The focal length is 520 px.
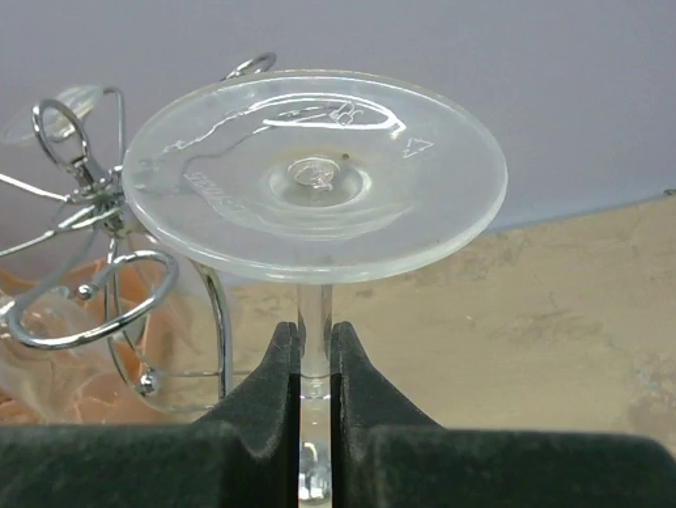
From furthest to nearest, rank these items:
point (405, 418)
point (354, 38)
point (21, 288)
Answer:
point (21, 288)
point (354, 38)
point (405, 418)

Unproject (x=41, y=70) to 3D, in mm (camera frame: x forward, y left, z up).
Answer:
(593, 346, 214)

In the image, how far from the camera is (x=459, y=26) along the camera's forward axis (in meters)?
0.561

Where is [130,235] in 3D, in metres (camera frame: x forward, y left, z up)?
(0.262, 0.107, 0.010)

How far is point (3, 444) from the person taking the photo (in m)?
0.033

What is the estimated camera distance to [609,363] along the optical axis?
1.538 ft

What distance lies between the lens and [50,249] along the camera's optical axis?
0.732 m

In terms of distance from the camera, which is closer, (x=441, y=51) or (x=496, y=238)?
(x=441, y=51)

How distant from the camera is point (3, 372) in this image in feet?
1.004

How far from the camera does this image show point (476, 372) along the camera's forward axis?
49.9cm

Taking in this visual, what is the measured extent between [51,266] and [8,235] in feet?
0.237

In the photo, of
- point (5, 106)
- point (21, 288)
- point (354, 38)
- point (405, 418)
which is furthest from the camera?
point (21, 288)

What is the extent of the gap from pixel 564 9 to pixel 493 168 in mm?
555

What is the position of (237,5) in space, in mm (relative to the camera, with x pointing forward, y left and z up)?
(552, 107, 263)

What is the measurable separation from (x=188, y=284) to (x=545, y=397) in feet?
1.686

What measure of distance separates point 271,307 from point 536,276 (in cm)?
32.6

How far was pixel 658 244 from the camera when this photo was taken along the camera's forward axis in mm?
573

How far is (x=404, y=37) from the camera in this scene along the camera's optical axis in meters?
0.567

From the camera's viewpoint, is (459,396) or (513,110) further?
(513,110)

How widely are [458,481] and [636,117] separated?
2.273 ft

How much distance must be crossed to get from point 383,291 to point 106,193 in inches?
17.16

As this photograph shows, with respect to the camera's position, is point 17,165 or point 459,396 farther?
point 17,165

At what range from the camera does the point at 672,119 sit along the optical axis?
0.612 metres
